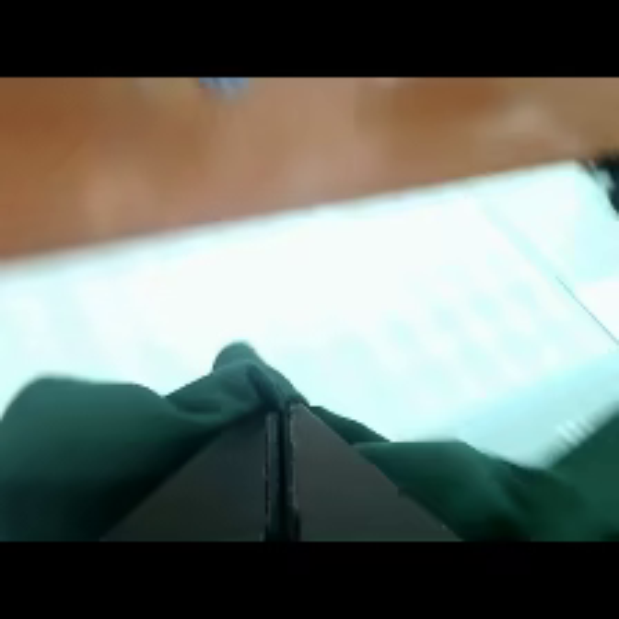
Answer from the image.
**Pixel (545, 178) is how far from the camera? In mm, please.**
Pixel (545, 178) sits about 1194mm away.

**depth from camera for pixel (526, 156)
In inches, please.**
Looks like 46.1in.

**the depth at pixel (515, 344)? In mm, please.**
Looks like 899mm.

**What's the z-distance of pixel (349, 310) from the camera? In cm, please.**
Estimated at 86.3cm.

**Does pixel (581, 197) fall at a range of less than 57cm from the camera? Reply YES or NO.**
NO

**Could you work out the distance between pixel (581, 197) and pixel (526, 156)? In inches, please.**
roughly 4.9in

